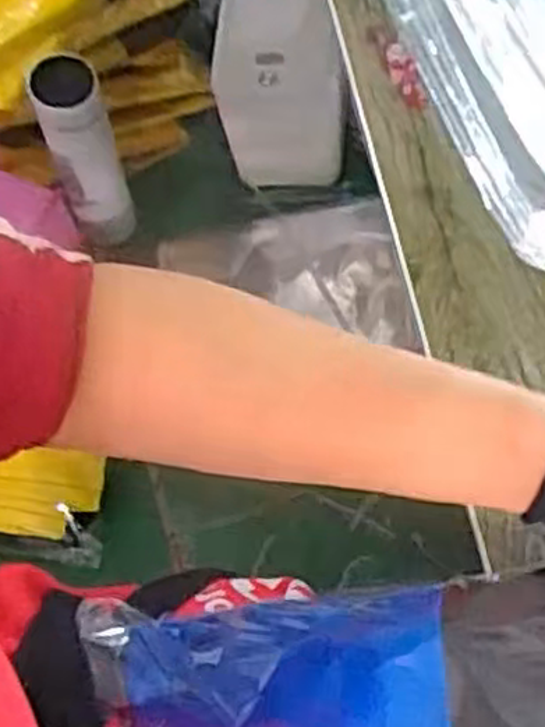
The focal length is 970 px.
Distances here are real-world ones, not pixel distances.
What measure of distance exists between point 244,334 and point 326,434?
49 millimetres

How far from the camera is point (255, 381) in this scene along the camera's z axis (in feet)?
1.251

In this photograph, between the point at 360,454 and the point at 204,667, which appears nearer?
the point at 360,454

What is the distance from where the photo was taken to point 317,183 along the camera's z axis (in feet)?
3.692

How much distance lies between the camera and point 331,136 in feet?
3.544

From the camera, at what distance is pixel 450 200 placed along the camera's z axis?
0.560 metres

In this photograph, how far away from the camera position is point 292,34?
110.6cm

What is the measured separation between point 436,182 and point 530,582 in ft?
0.891

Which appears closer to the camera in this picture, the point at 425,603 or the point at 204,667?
the point at 425,603

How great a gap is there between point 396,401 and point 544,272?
0.620ft

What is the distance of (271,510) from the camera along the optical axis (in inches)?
38.14

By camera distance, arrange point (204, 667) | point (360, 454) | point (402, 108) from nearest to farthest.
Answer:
point (360, 454) → point (204, 667) → point (402, 108)

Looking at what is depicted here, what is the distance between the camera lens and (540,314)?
1.670ft

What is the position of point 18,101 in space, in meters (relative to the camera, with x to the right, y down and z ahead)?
(-0.224, -0.228, 0.991)

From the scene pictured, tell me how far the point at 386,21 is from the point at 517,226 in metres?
0.164

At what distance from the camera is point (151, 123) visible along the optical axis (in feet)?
3.830

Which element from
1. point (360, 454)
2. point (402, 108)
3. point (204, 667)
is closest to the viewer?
point (360, 454)

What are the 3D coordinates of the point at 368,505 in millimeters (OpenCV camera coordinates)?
(94, 139, 941)

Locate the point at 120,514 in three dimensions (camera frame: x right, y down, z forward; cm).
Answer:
(-14.5, 14.8, 95.6)

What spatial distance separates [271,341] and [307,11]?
0.802m

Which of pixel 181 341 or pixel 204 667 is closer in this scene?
pixel 181 341

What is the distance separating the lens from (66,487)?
37.59 inches

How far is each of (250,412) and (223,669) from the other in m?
0.125
